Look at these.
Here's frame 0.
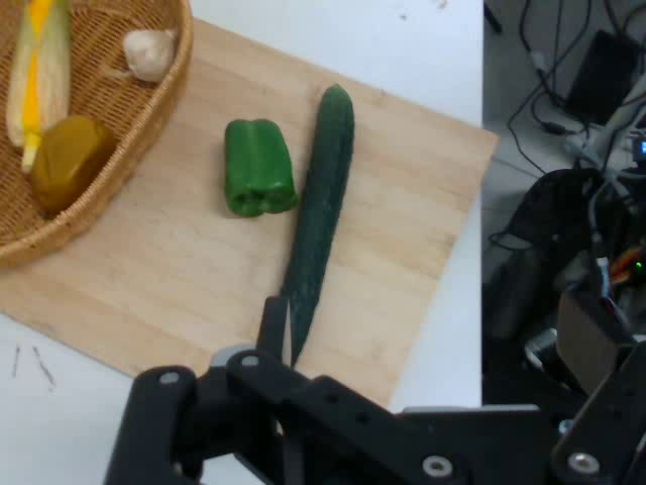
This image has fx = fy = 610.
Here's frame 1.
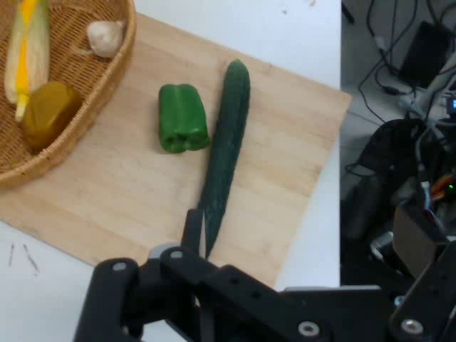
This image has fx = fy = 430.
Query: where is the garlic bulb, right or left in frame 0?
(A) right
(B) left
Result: B
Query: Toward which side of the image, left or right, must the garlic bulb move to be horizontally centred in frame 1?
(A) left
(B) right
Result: B
